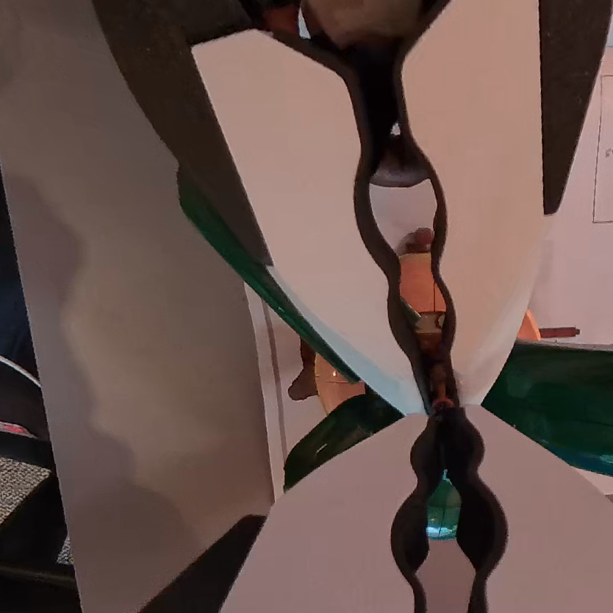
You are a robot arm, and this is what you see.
The distance between the lens and the green leaf at column 597, row 417 is 12.6 centimeters.
In this image, the depth of the point at column 207, row 397 is roughly 29.3 centimeters.
Along the optical axis, the point at column 151, row 181 is offset behind the point at column 249, row 119 by 14.9 centimeters.
By my estimate, the point at column 355, row 477 is 10.0 centimeters from the camera.
Measured in 3D, the distance from the point at column 495, row 456 to the green leaf at column 597, row 417 is 4.3 centimeters.
The distance between the lens and the point at column 495, row 456 is 10.0 centimeters.
